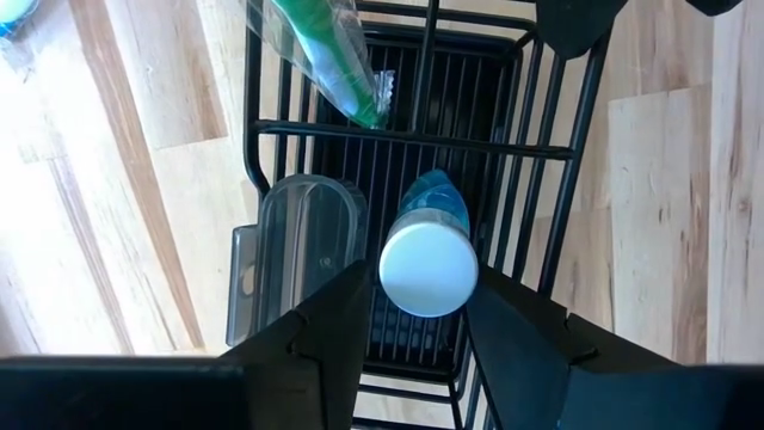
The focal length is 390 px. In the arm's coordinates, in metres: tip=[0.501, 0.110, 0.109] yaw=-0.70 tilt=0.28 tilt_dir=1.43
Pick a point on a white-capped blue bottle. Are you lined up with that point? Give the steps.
White-capped blue bottle: at (426, 258)
Where the gripper would land: (420, 285)
Gap right in the picture: about 0.003 m
Gap up in the picture: about 0.012 m
Picture right, in the arm's axes = (cos(yaw), sin(yaw)) = (cos(-0.70), sin(-0.70)) = (0.765, -0.644)
Picture up, in the arm's axes = (-sin(yaw), cos(yaw)) = (0.644, 0.765)
Move = gap right * picture right + gap up * picture up = 0.003 * (0.765, -0.644) + 0.012 * (0.644, 0.765) = (0.010, 0.007) m
New position = tip + move = (0.501, 0.110) + (0.010, 0.007) = (0.511, 0.117) m
Distance to move = sqrt(0.010^2 + 0.007^2) = 0.012 m
Lined up (within 0.02 m)? 0.012 < 0.02, so yes
